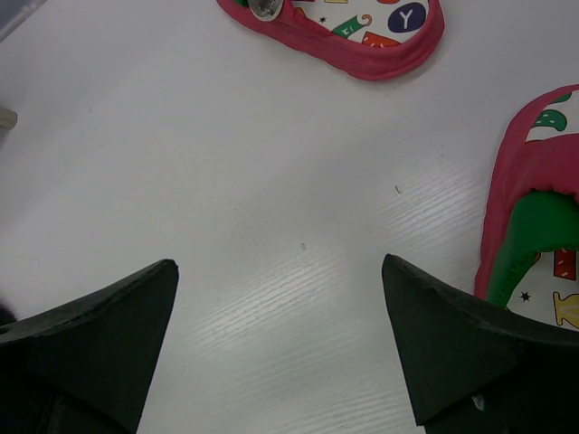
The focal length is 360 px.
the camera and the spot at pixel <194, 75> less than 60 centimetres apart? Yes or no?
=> Yes.
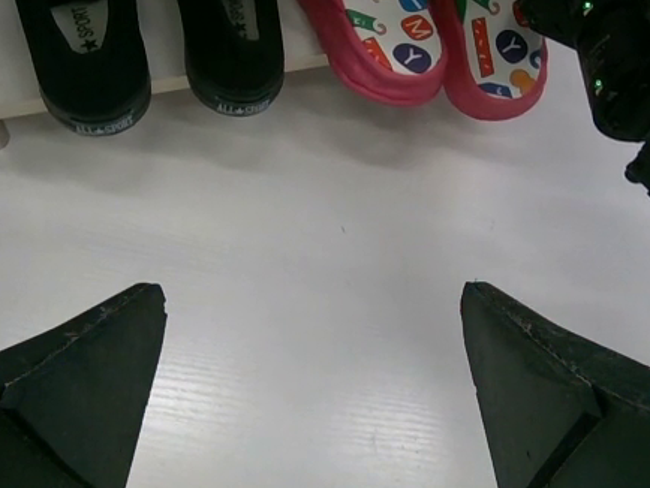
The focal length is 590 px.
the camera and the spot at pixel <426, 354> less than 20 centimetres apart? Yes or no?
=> No.
